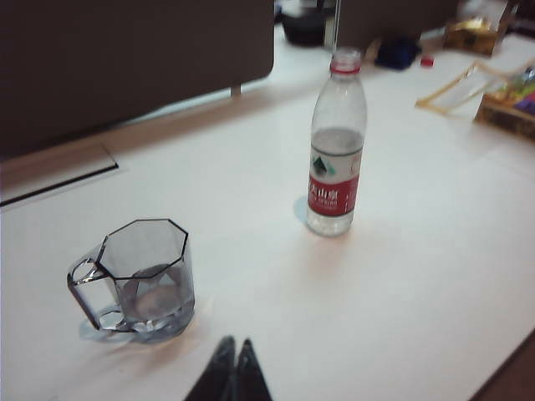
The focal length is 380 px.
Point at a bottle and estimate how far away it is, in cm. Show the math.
Location: (338, 120)
Opposite edges: (311, 140), (362, 143)
Size in pixels = sqrt((362 - 311)^2 + (143 - 140)^2) = 51 px
Real size ≈ 5.8 cm
Distance from the camera = focal length * real size / size in pixels = 380 * 5.8 / 51 = 43.2 cm
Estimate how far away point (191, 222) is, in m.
0.53
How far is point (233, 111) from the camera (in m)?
0.81
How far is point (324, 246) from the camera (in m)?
0.49
